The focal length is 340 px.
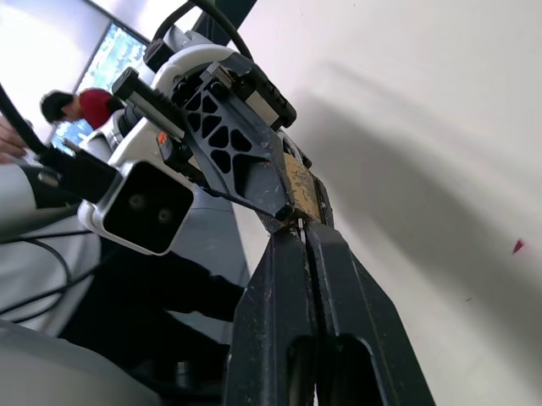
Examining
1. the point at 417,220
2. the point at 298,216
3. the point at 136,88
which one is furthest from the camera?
the point at 417,220

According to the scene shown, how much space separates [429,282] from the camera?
0.176 meters

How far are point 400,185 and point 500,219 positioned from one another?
0.063m

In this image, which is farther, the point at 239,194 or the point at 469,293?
the point at 469,293

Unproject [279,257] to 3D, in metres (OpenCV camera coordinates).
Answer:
(0.003, 0.012, 0.072)

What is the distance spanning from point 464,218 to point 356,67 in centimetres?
18.6

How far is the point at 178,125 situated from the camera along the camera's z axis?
13.1 centimetres

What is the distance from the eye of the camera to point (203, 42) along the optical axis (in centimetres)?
16.2

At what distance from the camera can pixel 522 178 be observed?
16.2 centimetres

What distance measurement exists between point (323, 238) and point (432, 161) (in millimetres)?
158

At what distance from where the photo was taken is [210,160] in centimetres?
11.1

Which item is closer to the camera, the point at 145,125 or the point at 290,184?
the point at 290,184

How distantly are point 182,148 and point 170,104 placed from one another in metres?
0.019

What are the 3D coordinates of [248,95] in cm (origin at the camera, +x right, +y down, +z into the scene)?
(-0.8, -4.8, 14.6)

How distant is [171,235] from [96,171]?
1.89 inches

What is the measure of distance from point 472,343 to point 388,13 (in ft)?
0.923

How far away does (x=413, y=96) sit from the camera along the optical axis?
23.7 centimetres

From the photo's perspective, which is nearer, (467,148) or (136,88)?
(136,88)

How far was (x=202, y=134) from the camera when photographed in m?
0.120

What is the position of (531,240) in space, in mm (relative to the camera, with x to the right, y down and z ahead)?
(121, 17, 149)

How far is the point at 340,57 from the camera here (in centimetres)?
33.2

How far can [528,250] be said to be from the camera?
14.9 centimetres

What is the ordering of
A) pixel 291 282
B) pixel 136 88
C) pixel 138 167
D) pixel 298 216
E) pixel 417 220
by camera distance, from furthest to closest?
pixel 417 220 > pixel 138 167 > pixel 136 88 > pixel 298 216 > pixel 291 282
